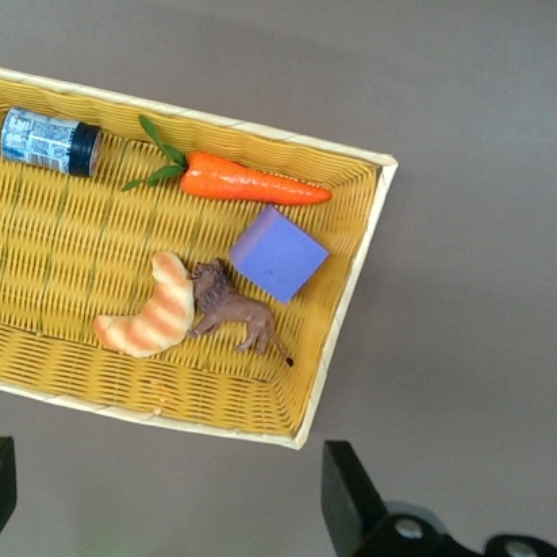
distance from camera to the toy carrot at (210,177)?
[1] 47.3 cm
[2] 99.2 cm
[1] 47.3 cm
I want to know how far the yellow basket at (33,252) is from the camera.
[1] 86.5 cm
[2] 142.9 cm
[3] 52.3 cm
[3] 52.3 cm
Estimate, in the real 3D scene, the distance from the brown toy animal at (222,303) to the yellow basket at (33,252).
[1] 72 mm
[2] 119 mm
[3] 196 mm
[3] 196 mm
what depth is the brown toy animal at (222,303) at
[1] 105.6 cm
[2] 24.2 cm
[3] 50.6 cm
[3] 50.6 cm
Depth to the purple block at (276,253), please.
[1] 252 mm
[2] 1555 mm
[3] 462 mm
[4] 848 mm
[3] 462 mm
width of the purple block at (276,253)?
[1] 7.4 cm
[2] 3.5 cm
[1] 7.4 cm
